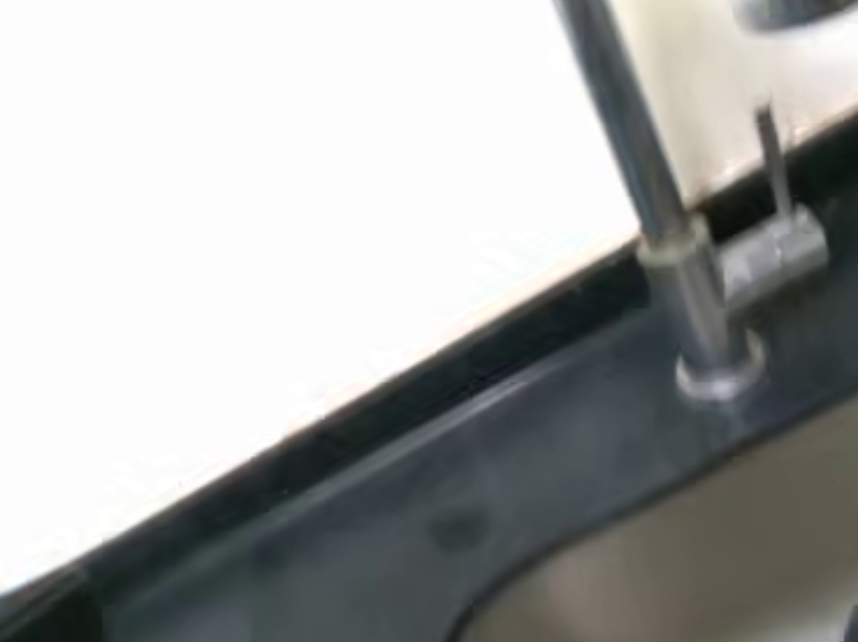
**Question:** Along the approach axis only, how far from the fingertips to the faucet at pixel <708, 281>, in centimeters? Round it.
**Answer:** approximately 28 centimeters

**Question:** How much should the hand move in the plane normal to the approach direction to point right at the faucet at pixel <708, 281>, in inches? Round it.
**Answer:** 4 inches to the right, 3 inches down

